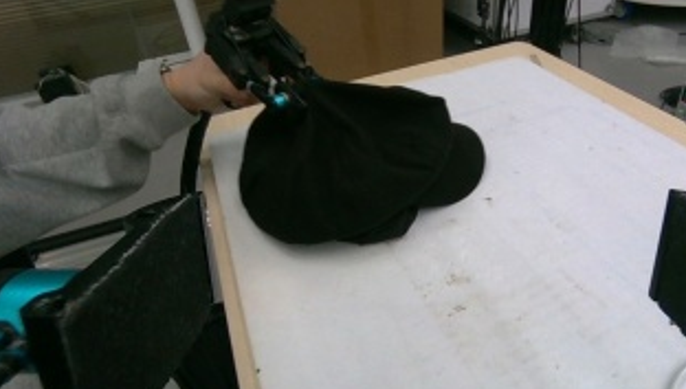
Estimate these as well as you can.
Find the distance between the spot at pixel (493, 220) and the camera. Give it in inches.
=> 17.8 in
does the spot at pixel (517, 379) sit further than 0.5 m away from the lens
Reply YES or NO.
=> NO
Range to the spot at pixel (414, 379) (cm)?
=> 33.4 cm
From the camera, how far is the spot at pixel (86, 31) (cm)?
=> 251.1 cm
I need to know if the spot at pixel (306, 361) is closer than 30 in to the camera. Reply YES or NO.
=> YES
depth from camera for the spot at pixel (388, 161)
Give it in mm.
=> 449 mm
